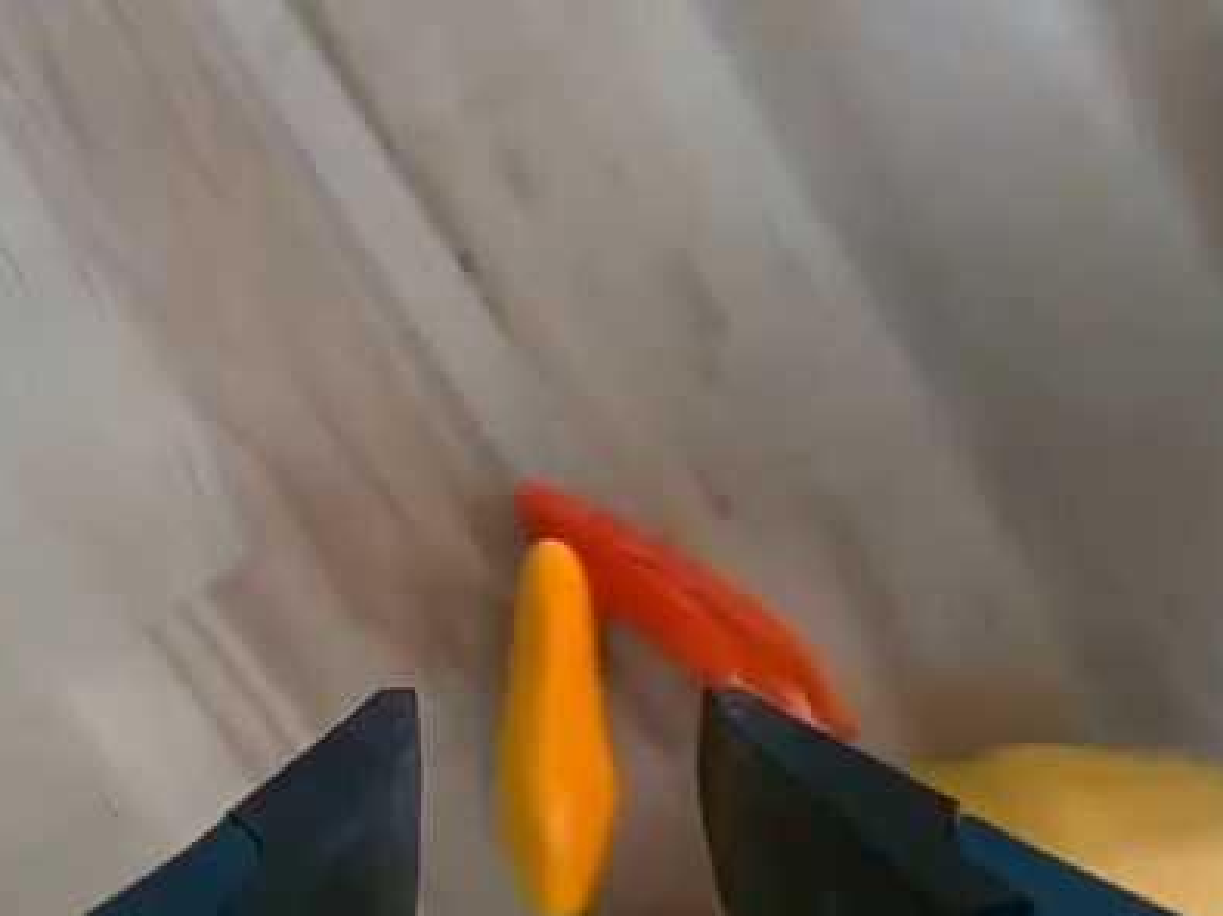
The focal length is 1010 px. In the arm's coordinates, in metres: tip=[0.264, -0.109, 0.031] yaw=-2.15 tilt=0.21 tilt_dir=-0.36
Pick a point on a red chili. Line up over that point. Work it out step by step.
Red chili: pixel (685, 614)
Where the gripper would land: (571, 659)
Offset right in the image ≈ 0.016 m
Offset up in the image ≈ 0.006 m
Image right, in the arm's axes = (cos(yaw), sin(yaw)) = (cos(-2.15), sin(-2.15)) = (-0.547, -0.837)
Image up, in the arm's axes = (-sin(yaw), cos(yaw)) = (0.837, -0.547)
Move = offset right × image right + offset up × image up = 0.016 × (-0.547, -0.837) + 0.006 × (0.837, -0.547) = (-0.004, -0.017) m
Goal = tip + move = (0.264, -0.109) + (-0.004, -0.017) = (0.260, -0.126) m
Distance to move = √((-0.004)² + (-0.017)²) = 0.017 m
Already lined up (within 0.02 m)? 0.017 < 0.02, so yes
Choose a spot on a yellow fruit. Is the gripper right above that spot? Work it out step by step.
Yellow fruit: pixel (1113, 837)
Where the gripper would land: (571, 659)
Offset right in the image ≈ 0.061 m
Offset up in the image ≈ -0.014 m
Image right, in the arm's axes = (cos(yaw), sin(yaw)) = (cos(-2.15), sin(-2.15)) = (-0.547, -0.837)
Image up, in the arm's axes = (-sin(yaw), cos(yaw)) = (0.837, -0.547)
Move = offset right × image right + offset up × image up = 0.061 × (-0.547, -0.837) + (-0.014) × (0.837, -0.547) = (-0.045, -0.043) m
Goal = tip + move = (0.264, -0.109) + (-0.045, -0.043) = (0.219, -0.152) m
Distance to move = √((-0.045)² + (-0.043)²) = 0.062 m
Lined up (within 0.02 m)? 0.062 ≥ 0.02, so no
